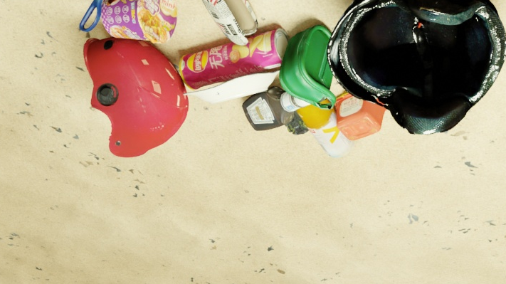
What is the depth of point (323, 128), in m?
1.280
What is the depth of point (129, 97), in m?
1.161
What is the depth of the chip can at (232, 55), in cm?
123.0
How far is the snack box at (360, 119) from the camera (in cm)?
128.2
